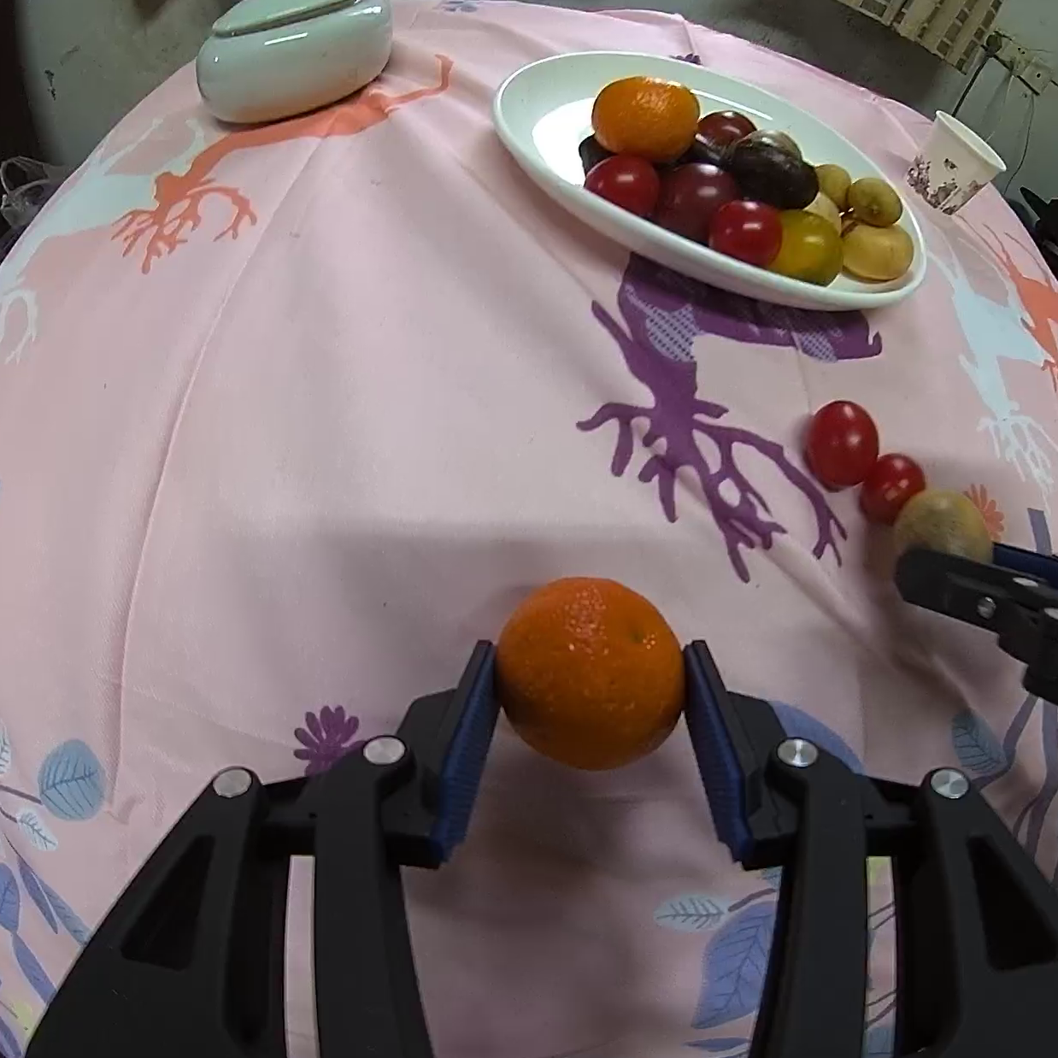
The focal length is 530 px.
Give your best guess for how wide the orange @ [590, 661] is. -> Approx. 0.040 metres
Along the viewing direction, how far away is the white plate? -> Approx. 0.230 metres
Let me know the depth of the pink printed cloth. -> Approx. 0.156 metres
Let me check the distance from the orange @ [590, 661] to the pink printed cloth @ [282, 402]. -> Approx. 0.138 metres
